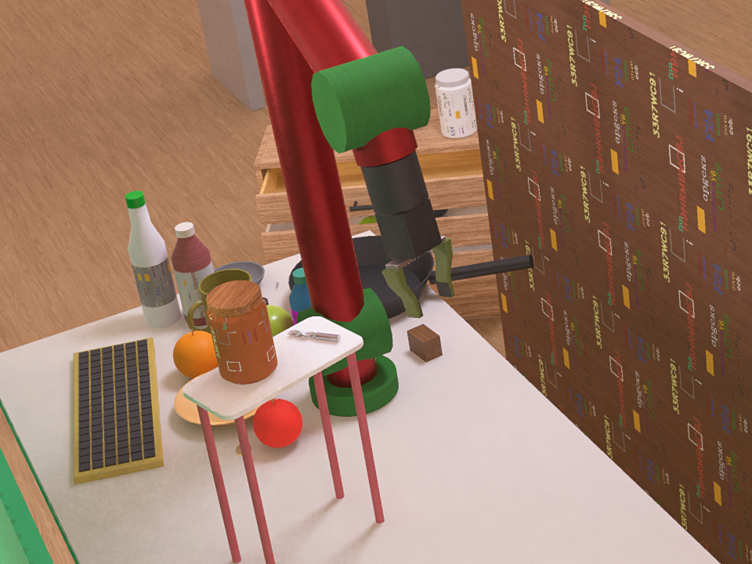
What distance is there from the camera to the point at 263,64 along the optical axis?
7.823ft

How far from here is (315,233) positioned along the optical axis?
2470mm

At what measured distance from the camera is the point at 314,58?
2.126 m

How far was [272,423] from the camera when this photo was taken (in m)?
2.489

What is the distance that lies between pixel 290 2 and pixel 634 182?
26.10 inches

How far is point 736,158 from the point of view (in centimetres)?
228.9

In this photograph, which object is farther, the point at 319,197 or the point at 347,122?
the point at 319,197

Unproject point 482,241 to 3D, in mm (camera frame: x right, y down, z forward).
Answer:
(235, -89, 3886)

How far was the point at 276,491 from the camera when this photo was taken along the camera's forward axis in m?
2.435

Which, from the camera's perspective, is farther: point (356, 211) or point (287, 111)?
point (356, 211)

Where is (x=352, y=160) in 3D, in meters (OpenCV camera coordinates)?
(-0.054, -0.277, 3.984)

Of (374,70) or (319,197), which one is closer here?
(374,70)

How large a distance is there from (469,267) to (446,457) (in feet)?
1.446

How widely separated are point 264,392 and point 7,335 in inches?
95.22

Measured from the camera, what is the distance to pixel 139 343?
2814 mm

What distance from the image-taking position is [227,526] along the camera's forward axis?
7.476 feet

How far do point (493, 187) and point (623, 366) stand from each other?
457 millimetres

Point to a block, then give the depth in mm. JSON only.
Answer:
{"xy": [424, 342], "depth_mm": 2657}
